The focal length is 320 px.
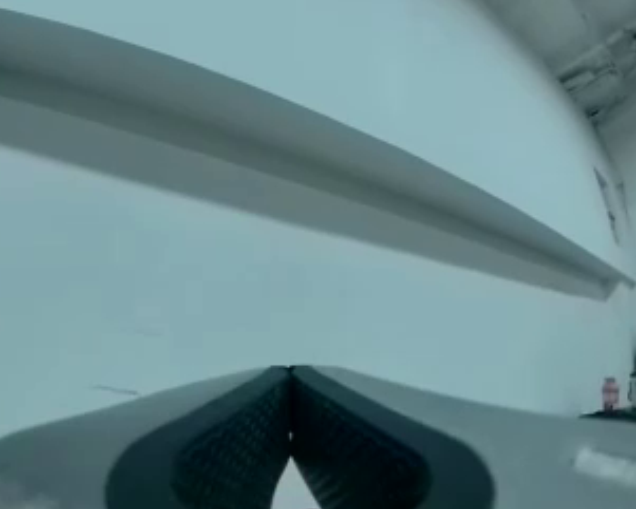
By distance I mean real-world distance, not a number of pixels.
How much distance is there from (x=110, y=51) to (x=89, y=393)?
1.701 ft

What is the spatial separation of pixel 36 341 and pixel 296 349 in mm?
426

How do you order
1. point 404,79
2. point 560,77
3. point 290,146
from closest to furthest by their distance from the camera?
1. point 290,146
2. point 404,79
3. point 560,77

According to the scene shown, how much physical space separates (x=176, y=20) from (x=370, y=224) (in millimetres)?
583

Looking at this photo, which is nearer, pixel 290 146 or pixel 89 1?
pixel 89 1

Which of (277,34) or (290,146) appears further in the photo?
(290,146)

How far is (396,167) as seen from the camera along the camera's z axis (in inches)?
26.84

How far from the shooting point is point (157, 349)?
0.454 m

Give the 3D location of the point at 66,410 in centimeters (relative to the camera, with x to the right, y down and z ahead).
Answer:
(-34.8, 24.1, 36.3)

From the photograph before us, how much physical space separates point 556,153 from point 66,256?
1823 mm

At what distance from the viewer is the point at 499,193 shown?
0.814 meters

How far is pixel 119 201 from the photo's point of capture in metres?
0.454

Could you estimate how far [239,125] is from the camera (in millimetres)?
548

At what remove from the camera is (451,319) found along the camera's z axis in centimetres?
84.2

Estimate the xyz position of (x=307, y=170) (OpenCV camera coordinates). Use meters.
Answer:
(-0.021, -0.184, 0.675)

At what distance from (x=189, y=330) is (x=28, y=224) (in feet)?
1.000

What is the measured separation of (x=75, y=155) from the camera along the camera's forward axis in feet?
1.374

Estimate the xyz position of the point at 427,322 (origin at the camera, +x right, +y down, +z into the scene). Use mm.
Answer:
(272, 170, 789)

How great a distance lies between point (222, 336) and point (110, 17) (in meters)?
0.543

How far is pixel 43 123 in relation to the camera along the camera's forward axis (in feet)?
1.282

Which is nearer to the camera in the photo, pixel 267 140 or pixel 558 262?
pixel 267 140

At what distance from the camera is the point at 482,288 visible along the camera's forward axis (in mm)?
958

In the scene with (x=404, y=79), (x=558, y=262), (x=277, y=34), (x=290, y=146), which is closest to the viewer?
(x=277, y=34)
